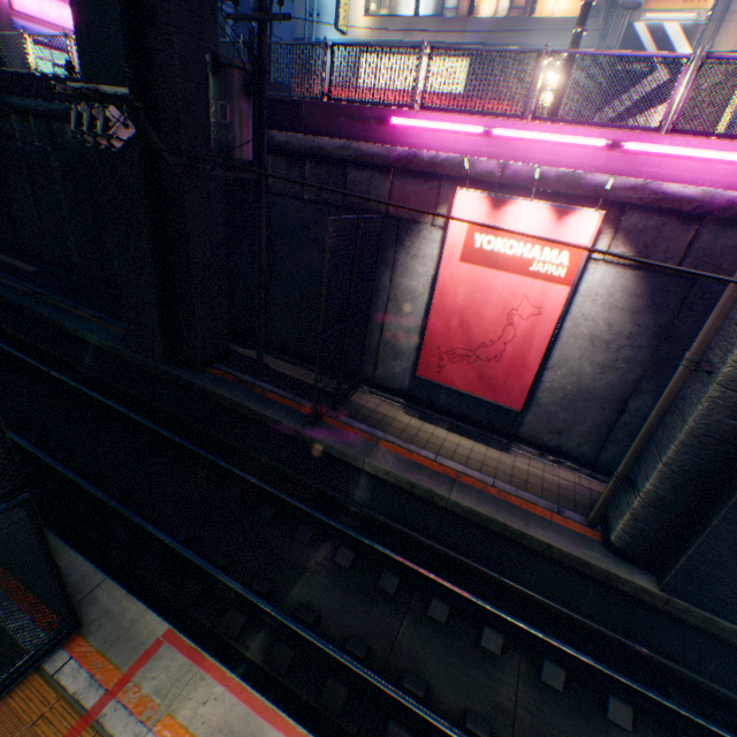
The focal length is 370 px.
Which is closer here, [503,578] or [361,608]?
[361,608]

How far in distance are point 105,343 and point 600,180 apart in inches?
538

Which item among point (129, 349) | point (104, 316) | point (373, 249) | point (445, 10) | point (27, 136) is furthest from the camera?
point (445, 10)

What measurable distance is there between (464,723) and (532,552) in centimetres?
313

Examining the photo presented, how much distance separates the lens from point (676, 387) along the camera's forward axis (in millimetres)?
6047

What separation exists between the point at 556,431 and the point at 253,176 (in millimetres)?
9311

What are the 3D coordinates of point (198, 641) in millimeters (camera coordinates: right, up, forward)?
(-2794, -4500, 6062)

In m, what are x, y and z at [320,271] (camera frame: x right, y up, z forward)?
(-1.34, 2.74, 10.37)

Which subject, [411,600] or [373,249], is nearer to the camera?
[411,600]

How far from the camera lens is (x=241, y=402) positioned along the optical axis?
31.7 feet

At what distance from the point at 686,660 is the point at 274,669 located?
23.3ft

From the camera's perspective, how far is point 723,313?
5.45m

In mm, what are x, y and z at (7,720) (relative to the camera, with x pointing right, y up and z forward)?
(-3892, -3793, 3973)

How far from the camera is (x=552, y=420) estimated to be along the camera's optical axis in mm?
9008

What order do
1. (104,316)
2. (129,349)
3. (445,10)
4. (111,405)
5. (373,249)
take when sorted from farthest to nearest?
1. (445,10)
2. (104,316)
3. (129,349)
4. (111,405)
5. (373,249)

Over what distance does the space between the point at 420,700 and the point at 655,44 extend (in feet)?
76.3

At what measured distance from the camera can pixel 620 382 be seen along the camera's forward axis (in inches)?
317

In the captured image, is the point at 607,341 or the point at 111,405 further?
the point at 111,405

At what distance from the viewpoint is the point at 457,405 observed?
1000 cm

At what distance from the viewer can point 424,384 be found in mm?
10219

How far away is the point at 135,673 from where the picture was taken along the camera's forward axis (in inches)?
177

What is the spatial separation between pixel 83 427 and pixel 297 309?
21.4 feet

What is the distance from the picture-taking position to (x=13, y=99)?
518 inches
